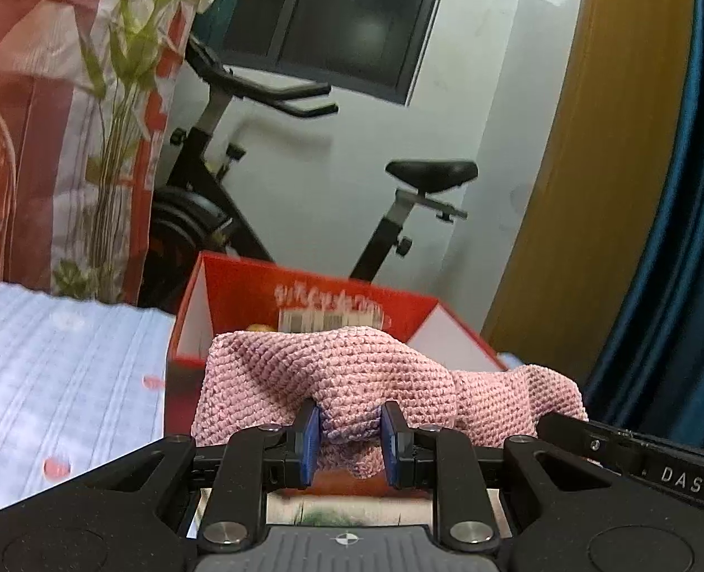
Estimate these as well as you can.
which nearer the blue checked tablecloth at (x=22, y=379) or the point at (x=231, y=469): The point at (x=231, y=469)
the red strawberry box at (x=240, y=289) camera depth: 46.5 centimeters
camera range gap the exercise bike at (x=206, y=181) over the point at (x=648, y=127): 36.6 centimeters
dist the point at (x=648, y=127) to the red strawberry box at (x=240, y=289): 88.5 centimeters
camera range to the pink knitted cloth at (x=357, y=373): 14.6 centimeters
